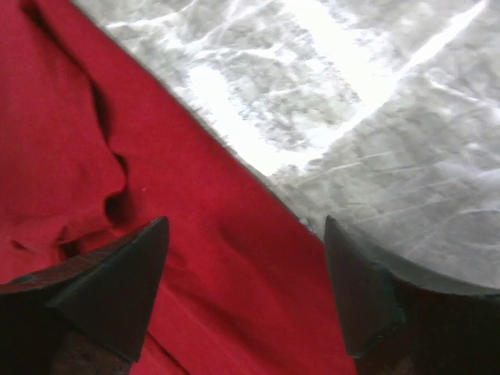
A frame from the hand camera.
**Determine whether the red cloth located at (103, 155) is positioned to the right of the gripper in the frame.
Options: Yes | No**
No

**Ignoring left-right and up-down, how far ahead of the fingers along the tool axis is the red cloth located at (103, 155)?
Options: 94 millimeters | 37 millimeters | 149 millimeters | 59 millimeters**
59 millimeters

